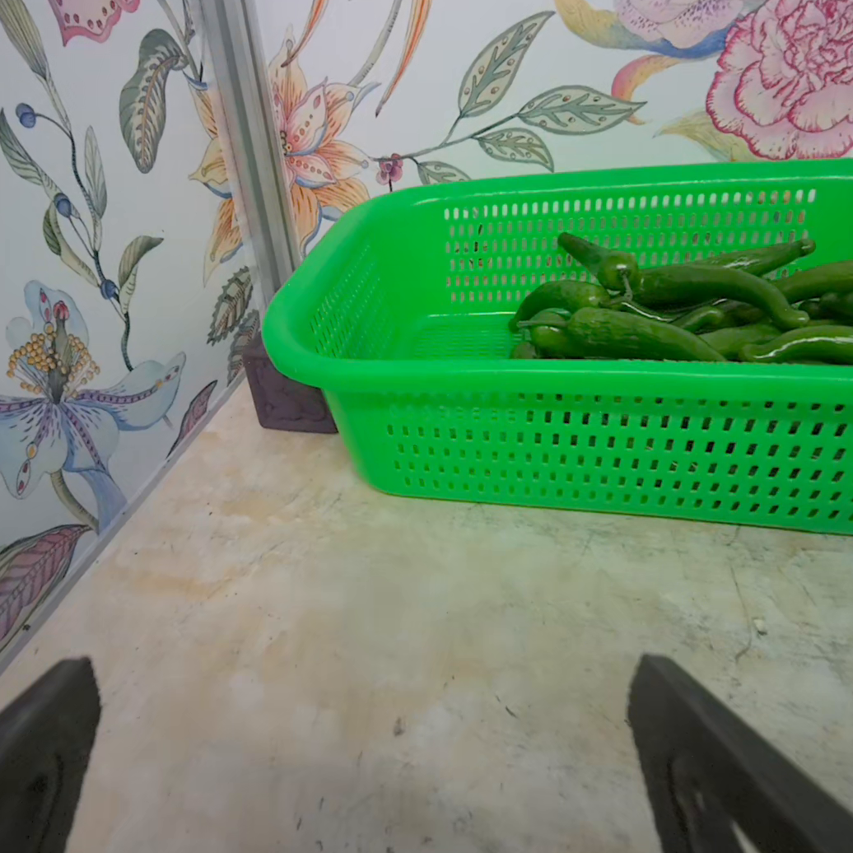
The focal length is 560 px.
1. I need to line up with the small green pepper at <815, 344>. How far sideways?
right by 0.205 m
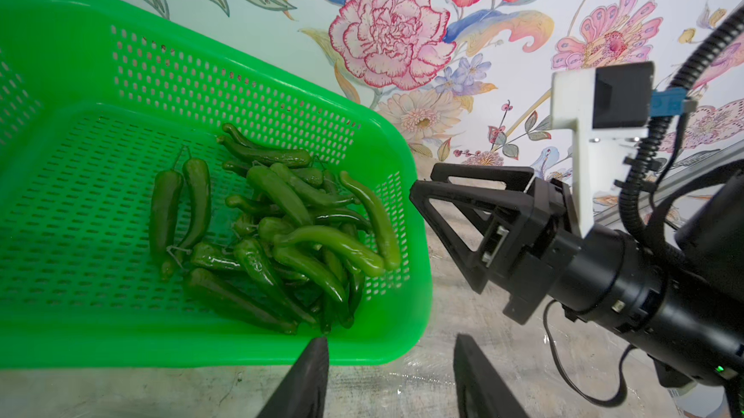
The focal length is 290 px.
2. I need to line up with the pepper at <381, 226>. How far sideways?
left by 0.012 m
